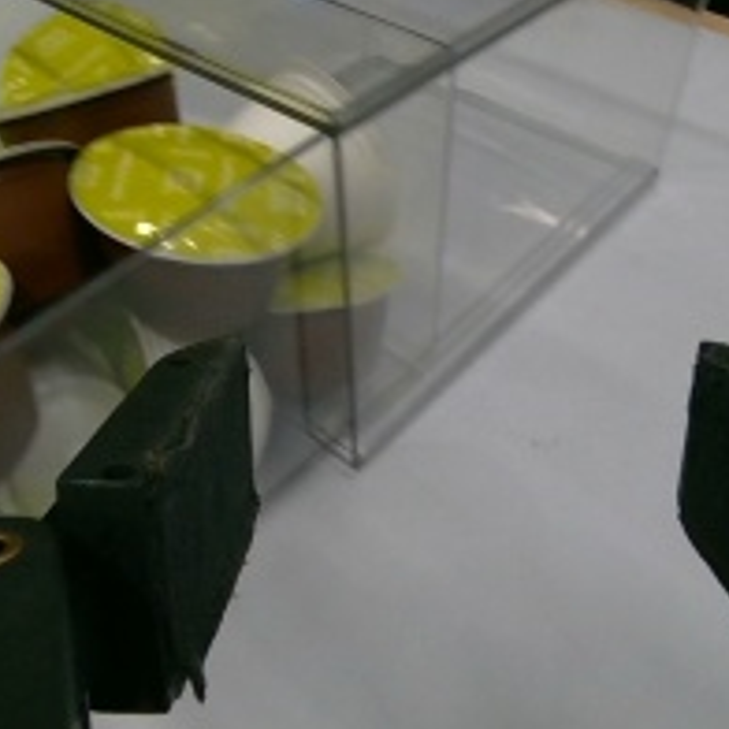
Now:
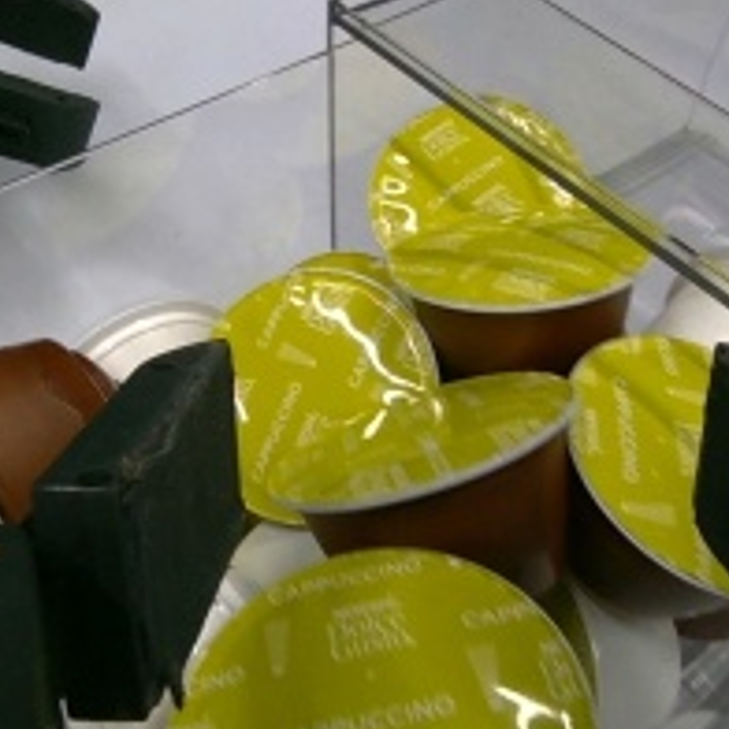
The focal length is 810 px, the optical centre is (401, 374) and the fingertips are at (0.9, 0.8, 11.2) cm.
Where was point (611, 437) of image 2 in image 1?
[108, 177]
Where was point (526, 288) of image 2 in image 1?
[67, 97]
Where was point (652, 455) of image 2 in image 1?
[138, 185]
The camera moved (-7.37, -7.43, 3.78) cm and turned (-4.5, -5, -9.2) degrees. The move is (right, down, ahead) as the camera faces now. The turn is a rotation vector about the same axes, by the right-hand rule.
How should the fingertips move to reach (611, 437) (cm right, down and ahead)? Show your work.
In image 1: (108, 177)
Lens distortion: small
Without the rotation = (108, 177) rotated by (4.5, 5, 9.2) degrees = (219, 75)
Parallax in x = 219 - 611 = -392 px
Pixels from centre = 219 - 401 = -182 px
Depth = (focal length · move right - pixels from centre · move ahead) / parallax = (810 · (-7.37) - (-182) · 3.78) / (-392) = (-5969.7 - (-687.96)) / (-392) = -5281.74 / (-392) = 13.5 cm
Right of the camera = (x - centre x) · depth / focal length = (611 - 401) · 13.5 / 810 = 3.5 cm
Down from the camera = (y - centre y) · depth / focal length = (437 - 374) · 13.5 / 810 = 1.1 cm
From the fingertips = (right, down, depth) - fingertips = (3.5, 1.1, 13.5) - (0.9, 0.8, 11.2) = (2.6, 0.3, 2.3) cm
Between the fingers? no
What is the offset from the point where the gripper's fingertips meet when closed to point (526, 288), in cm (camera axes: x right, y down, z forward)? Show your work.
In image 1: (67, 97)
Lens distortion: small
Without the rotation = (67, 97) rotated by (4.5, 5, 9.2) degrees = (191, -12)
Parallax in x = 191 - 526 = -335 px
Pixels from centre = 191 - 401 = -210 px
Depth = (focal length · move right - pixels from centre · move ahead) / parallax = (810 · (-7.37) - (-210) · 3.78) / (-335) = (-5969.7 - (-793.8)) / (-335) = -5175.9 / (-335) = 15.5 cm
Right of the camera = (x - centre x) · depth / focal length = (526 - 401) · 15.5 / 810 = 2.4 cm
Down from the camera = (y - centre y) · depth / focal length = (288 - 374) · 15.5 / 810 = -1.6 cm
From the fingertips = (right, down, depth) - fingertips = (2.4, -1.6, 15.5) - (0.9, 0.8, 11.2) = (1.5, -2.4, 4.3) cm
Between the fingers? no
